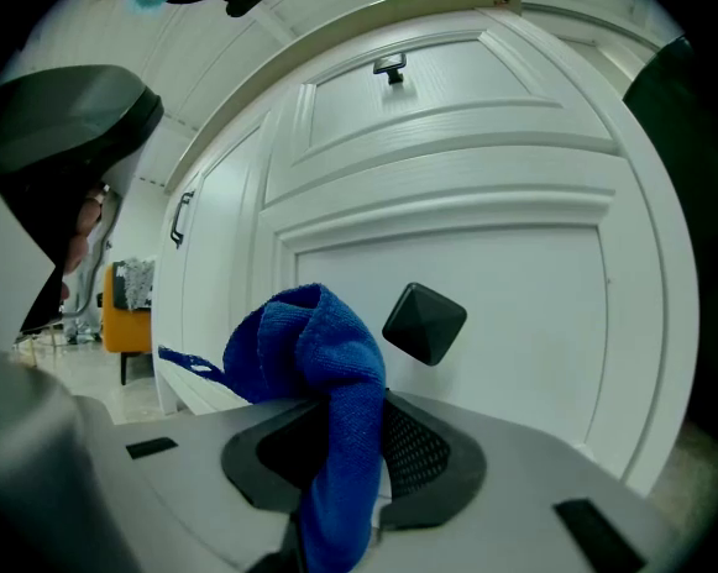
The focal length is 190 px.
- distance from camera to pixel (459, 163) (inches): 4
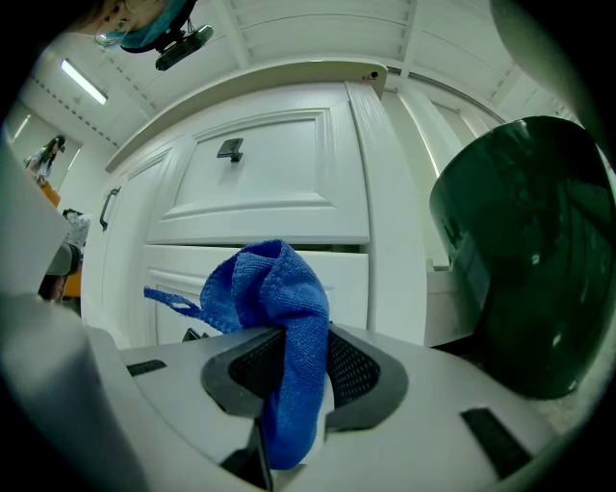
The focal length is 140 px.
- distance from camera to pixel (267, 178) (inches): 6
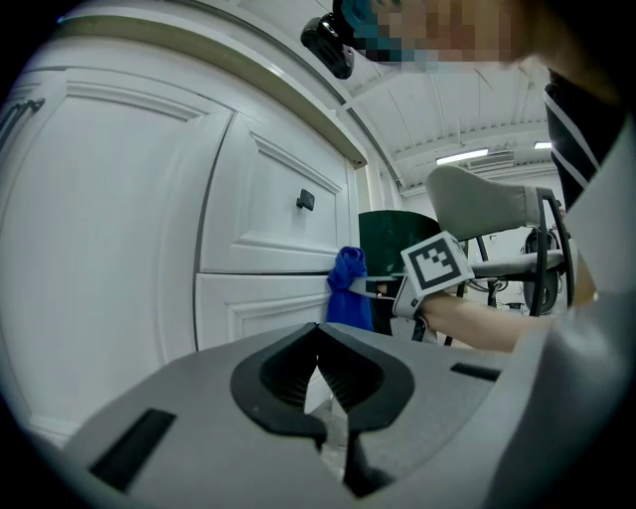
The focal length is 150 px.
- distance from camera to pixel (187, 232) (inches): 5
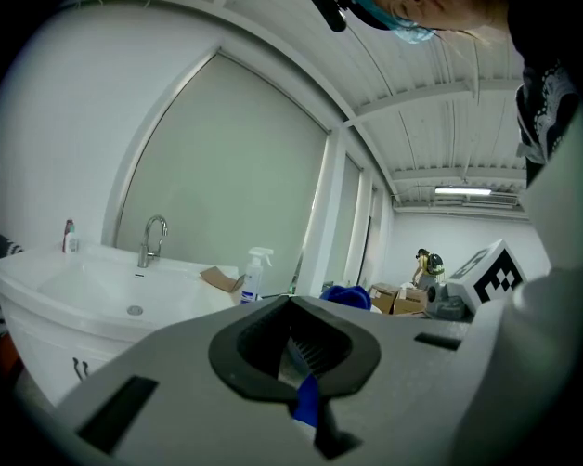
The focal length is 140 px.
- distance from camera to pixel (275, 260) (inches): 52
